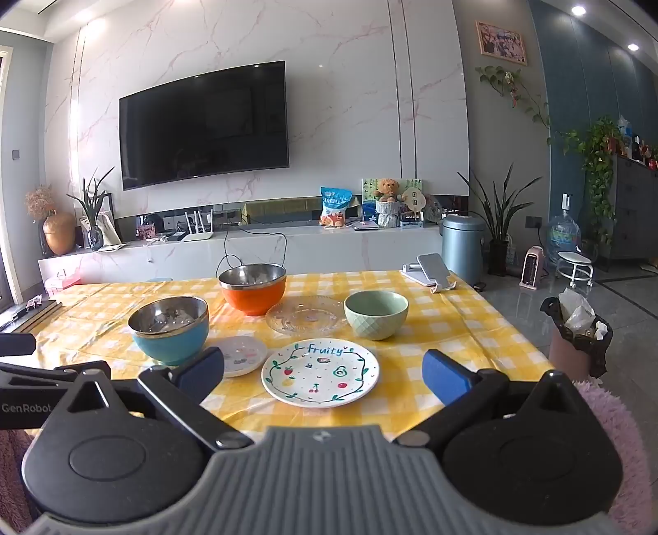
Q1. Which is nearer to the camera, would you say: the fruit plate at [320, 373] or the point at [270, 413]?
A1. point at [270, 413]

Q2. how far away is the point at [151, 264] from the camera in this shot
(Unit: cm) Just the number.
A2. 179.1

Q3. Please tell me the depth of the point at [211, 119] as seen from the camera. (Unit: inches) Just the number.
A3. 65.4

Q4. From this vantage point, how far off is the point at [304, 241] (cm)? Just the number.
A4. 176.0

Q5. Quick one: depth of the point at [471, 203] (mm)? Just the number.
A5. 1926

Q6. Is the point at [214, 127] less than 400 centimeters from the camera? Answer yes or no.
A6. Yes

